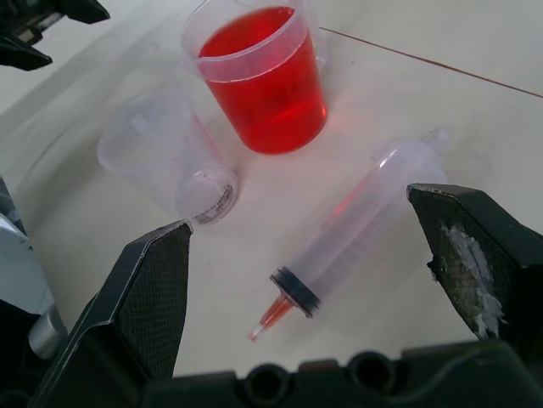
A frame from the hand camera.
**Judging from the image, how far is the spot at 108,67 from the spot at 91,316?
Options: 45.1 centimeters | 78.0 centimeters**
45.1 centimeters

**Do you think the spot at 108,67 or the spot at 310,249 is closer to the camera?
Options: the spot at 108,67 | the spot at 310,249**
the spot at 310,249

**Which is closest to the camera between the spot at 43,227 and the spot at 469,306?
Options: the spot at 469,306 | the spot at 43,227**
the spot at 469,306

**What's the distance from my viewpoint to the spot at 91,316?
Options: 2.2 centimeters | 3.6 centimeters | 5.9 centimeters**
5.9 centimeters

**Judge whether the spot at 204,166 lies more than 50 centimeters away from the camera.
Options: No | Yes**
No

